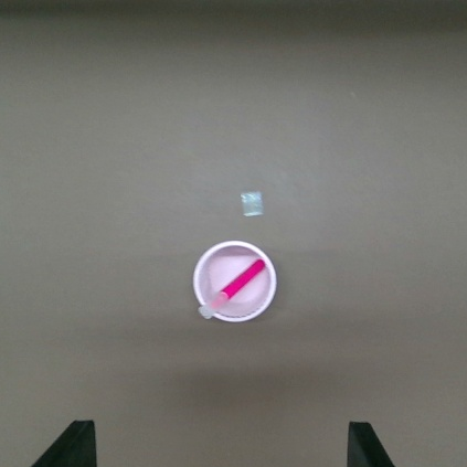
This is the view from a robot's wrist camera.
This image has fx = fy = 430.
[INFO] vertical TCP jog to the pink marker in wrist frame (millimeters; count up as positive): +8
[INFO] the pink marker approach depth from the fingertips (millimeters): 345
